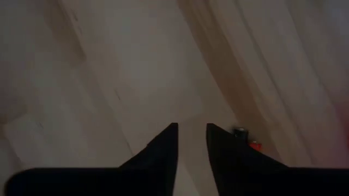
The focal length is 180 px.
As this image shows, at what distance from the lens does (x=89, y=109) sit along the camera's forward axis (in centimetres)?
19.1

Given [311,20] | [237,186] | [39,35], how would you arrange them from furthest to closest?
[39,35]
[311,20]
[237,186]

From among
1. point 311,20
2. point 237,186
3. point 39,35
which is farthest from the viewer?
point 39,35

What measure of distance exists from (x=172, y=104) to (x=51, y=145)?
149 millimetres

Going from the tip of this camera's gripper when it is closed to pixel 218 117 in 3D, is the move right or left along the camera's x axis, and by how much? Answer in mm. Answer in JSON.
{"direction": "right", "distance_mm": 32}

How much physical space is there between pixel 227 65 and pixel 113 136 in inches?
5.53

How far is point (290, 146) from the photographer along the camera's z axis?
17.1cm

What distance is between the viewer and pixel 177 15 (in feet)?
0.557

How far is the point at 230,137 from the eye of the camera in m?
0.082

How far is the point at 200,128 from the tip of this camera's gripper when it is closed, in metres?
0.072

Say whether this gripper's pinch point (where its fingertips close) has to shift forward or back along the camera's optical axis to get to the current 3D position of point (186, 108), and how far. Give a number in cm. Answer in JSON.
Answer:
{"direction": "forward", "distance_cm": 6.9}

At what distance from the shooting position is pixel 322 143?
0.167 metres

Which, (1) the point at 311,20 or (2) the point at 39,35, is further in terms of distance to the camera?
(2) the point at 39,35

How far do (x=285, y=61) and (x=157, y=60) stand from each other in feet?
0.397

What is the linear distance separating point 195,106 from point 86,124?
0.120 m

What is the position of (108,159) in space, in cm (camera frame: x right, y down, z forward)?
(-7.5, 6.7, 19.5)

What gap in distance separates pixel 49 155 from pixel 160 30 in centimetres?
18.9

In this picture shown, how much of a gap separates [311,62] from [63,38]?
0.815 feet

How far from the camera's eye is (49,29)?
18.7 cm

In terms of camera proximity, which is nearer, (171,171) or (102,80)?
(171,171)

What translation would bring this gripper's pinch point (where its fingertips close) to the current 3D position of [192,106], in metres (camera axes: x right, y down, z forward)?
(0.007, -0.011, 0.068)

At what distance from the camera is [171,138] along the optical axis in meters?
0.079

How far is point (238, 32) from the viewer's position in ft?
0.542

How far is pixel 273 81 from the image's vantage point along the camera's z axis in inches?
6.54

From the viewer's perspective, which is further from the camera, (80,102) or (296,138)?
(80,102)

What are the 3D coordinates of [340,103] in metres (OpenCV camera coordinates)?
(0.152, 0.004, 0.162)

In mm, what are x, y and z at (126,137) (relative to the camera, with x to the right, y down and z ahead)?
(-53, 41, 189)
